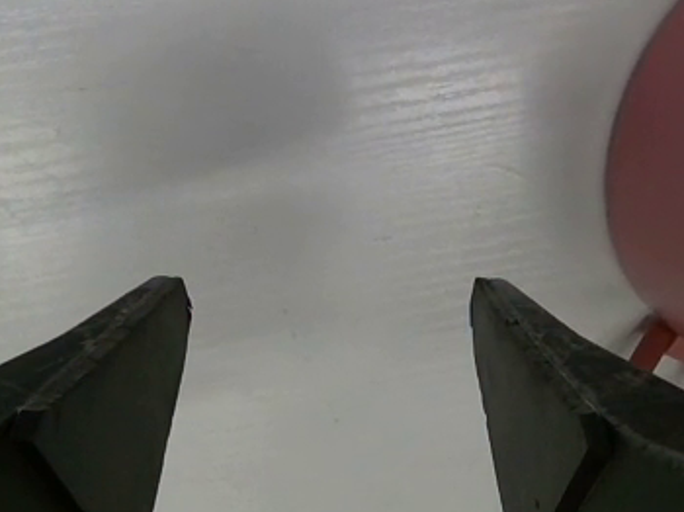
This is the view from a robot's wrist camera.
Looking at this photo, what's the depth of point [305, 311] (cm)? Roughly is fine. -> Looks like 22 cm.
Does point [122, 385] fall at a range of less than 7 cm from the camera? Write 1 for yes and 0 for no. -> 0
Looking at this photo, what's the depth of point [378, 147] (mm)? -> I'd estimate 200 mm.
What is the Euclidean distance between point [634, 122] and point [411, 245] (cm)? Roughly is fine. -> Just about 7 cm.
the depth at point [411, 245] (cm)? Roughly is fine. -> I'd say 22 cm.
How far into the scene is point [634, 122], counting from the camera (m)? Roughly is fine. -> Close to 0.20 m.
